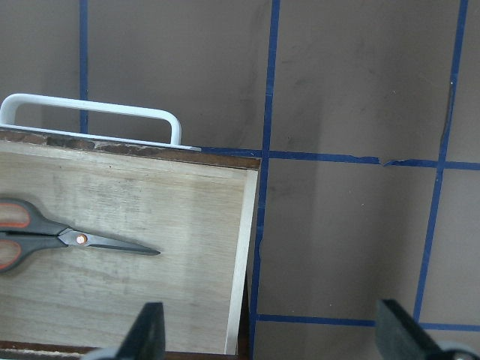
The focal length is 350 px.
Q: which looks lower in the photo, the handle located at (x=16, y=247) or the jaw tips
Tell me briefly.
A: In the photo, the jaw tips appear lower than the handle located at (x=16, y=247).
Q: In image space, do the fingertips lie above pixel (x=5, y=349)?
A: Yes.
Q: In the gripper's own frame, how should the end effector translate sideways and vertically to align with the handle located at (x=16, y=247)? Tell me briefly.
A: It's 9.7 in left and 1.2 in down.
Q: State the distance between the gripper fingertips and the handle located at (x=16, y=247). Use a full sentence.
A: The Euclidean distance from the gripper fingertips to the handle located at (x=16, y=247) is 12.3 in.
